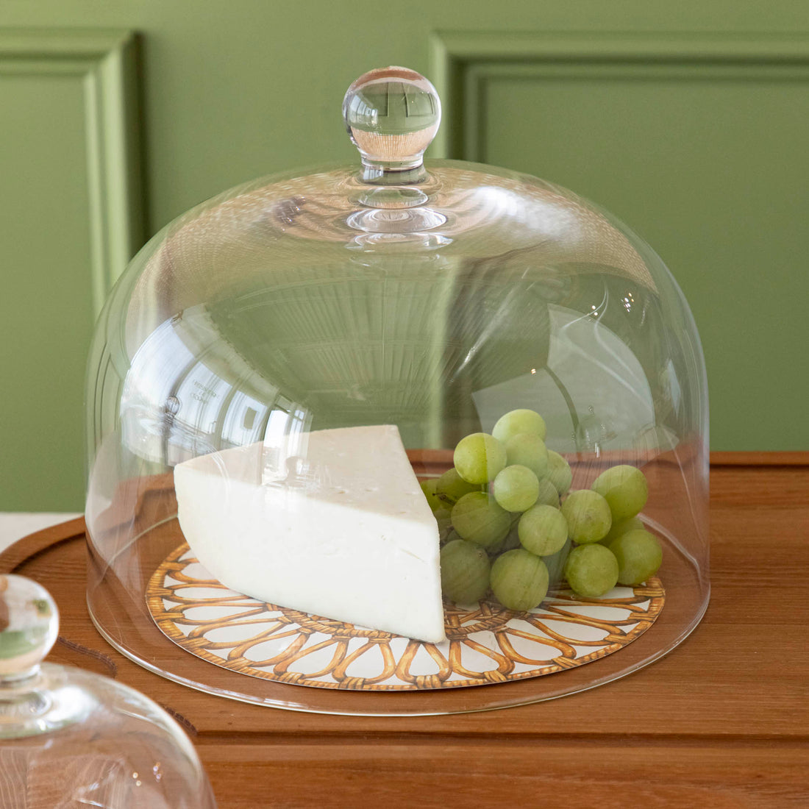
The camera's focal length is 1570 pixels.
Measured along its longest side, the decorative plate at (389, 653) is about 187 millimeters.
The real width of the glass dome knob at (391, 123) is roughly 39 millimeters.
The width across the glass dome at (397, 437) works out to 247 millimeters.
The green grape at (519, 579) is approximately 24 millimeters in width.
